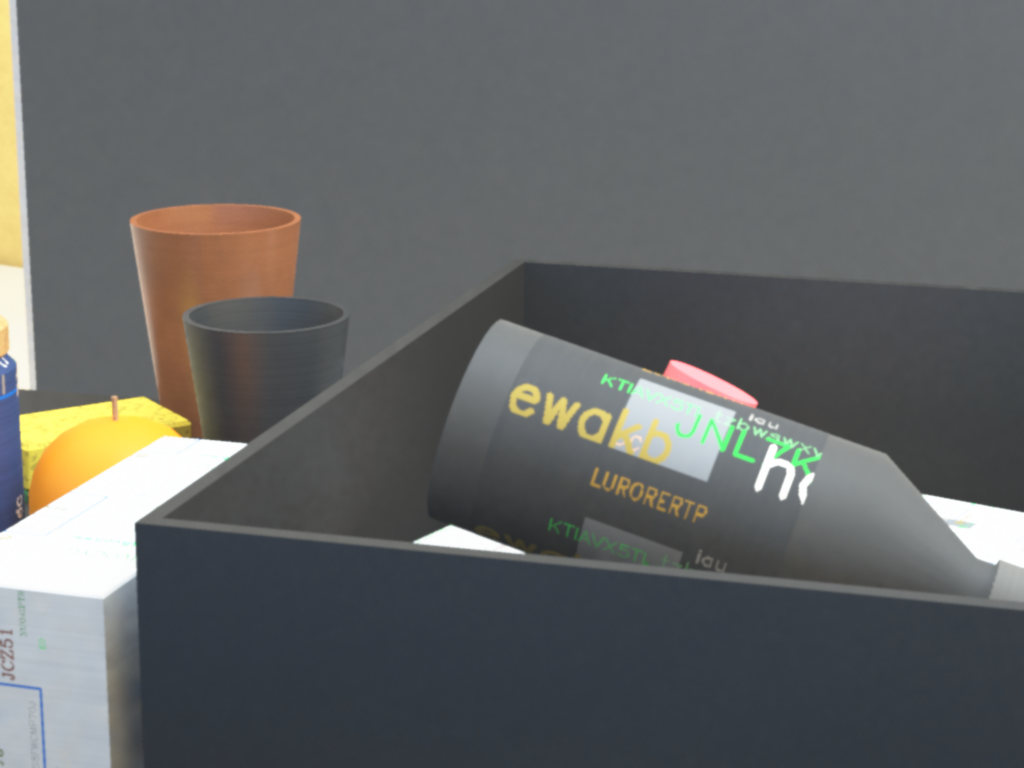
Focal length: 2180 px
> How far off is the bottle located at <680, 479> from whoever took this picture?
Roughly 0.66 m.
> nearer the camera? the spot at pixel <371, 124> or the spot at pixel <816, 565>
The spot at pixel <816, 565>.
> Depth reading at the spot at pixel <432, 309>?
Roughly 1.50 m.
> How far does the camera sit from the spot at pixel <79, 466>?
Roughly 0.89 m.
